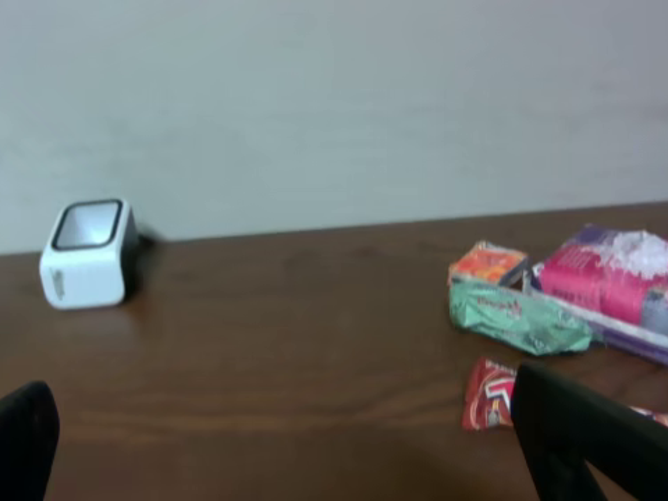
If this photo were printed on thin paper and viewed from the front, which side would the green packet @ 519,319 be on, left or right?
Right

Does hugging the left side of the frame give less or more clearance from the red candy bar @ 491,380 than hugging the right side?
More

